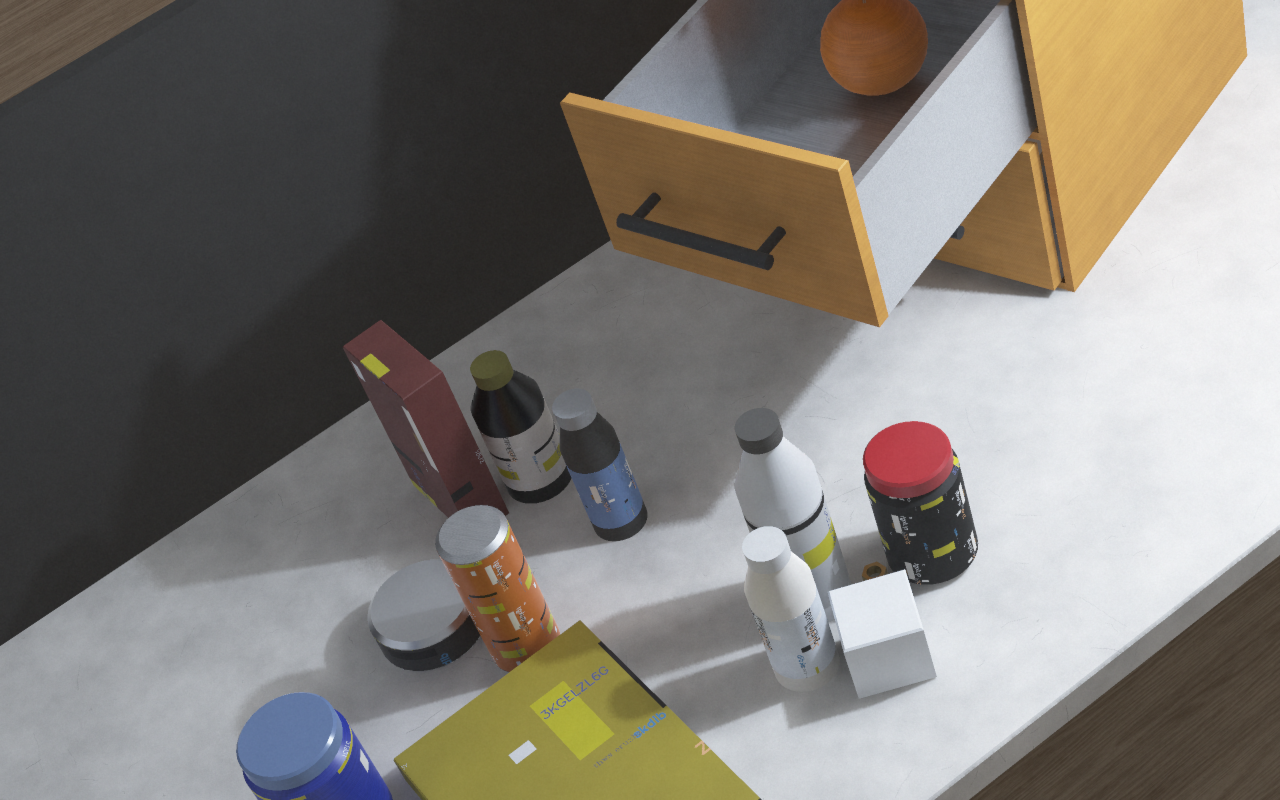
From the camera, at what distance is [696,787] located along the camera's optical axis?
1395 millimetres

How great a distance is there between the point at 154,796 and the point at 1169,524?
75.8cm

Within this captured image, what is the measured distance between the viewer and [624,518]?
1.590 m

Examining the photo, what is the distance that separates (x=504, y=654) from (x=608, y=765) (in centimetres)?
13.7

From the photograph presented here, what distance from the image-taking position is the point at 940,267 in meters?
1.721

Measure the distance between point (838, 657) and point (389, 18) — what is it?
26.53 inches

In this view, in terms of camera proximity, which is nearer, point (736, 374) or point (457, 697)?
point (457, 697)

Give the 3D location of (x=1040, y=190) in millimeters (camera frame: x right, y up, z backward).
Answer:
(301, 157, -1589)

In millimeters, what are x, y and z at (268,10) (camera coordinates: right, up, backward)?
(-298, 313, -1697)

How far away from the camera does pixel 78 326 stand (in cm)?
174.2

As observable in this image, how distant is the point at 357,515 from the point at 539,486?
0.162 meters

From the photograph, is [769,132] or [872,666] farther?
[769,132]

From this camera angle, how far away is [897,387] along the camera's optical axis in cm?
163.9

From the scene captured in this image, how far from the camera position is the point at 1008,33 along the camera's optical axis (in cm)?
148.9

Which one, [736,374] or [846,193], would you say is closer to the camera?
[846,193]

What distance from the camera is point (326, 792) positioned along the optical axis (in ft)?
4.609

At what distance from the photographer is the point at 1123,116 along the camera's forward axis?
5.389 feet
